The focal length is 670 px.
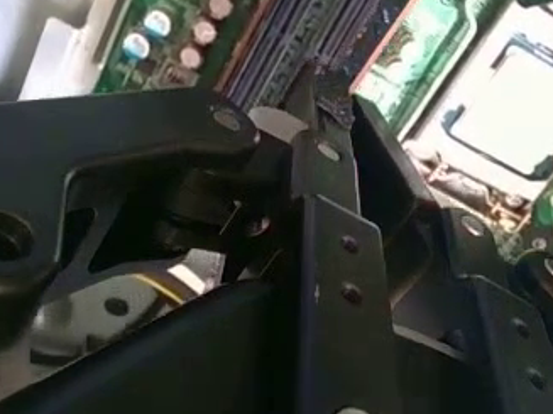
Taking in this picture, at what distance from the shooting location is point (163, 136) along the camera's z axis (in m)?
0.098

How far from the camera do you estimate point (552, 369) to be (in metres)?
0.088

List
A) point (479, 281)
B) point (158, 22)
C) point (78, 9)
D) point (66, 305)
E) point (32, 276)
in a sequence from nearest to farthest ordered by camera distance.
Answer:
point (32, 276) < point (479, 281) < point (158, 22) < point (78, 9) < point (66, 305)

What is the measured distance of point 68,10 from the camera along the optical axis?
216mm

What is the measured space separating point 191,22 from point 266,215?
0.099 metres

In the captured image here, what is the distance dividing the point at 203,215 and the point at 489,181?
131 mm

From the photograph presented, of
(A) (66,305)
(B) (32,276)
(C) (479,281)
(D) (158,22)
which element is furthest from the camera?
(A) (66,305)

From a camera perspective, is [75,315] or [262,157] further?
[75,315]

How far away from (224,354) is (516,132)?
154 mm

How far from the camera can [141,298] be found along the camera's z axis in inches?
10.62

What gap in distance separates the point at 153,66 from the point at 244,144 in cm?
10.9

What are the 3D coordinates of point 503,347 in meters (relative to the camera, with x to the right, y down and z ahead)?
(0.030, 0.018, 0.087)

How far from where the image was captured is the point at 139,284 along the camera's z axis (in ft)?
0.872

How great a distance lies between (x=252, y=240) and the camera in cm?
11.1

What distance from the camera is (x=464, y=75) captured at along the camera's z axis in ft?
0.639

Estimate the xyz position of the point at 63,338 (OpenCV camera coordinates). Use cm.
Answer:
(-8.8, 5.4, 28.6)

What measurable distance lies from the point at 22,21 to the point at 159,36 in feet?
0.188

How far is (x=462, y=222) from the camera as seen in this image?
12.2cm

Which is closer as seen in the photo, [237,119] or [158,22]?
[237,119]

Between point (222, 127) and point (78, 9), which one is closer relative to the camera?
point (222, 127)

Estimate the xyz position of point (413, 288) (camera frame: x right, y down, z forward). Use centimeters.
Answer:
(2.3, 1.4, 11.3)

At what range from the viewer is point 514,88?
0.194 metres
